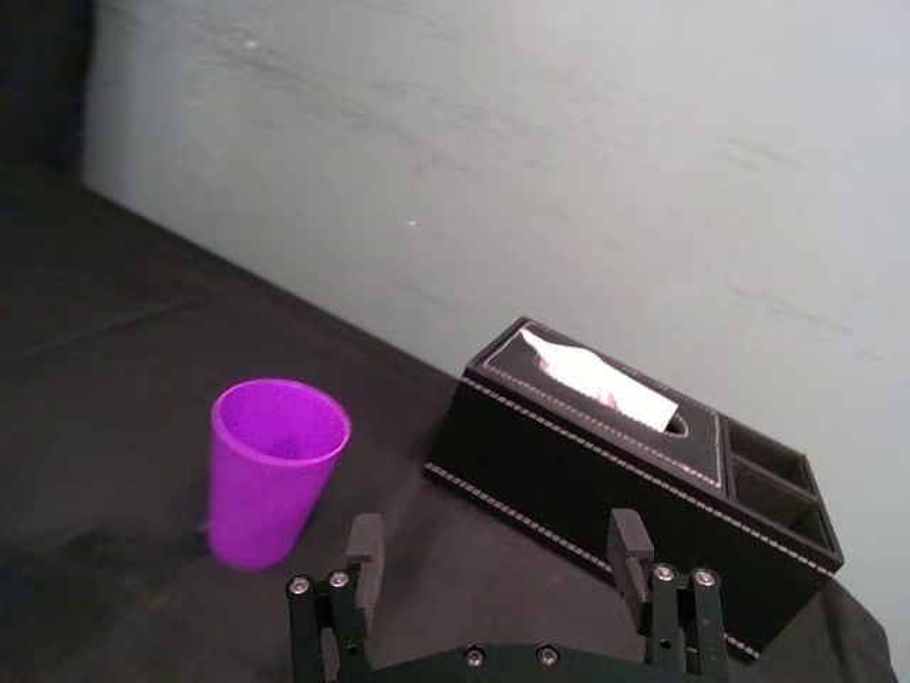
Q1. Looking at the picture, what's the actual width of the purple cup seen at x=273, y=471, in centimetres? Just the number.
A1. 5.7

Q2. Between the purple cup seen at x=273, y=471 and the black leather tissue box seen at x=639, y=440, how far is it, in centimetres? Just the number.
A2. 21.5

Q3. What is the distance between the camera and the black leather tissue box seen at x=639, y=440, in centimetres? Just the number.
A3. 34.3

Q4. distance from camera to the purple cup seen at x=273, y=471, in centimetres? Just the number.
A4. 24.4

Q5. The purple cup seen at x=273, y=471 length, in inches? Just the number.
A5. 3.7

